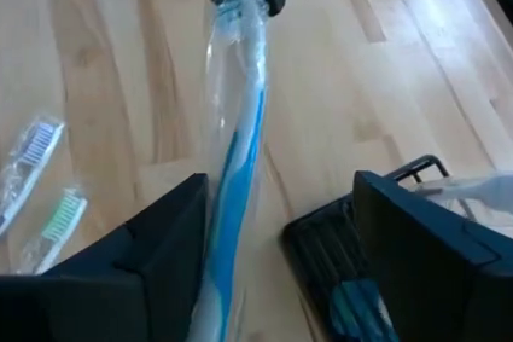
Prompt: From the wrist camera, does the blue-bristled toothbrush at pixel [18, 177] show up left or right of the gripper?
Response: left

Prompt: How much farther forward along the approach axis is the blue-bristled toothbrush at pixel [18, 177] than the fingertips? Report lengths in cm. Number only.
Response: 13.0

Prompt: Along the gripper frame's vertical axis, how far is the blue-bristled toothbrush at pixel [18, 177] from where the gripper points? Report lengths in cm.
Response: down: 6.5

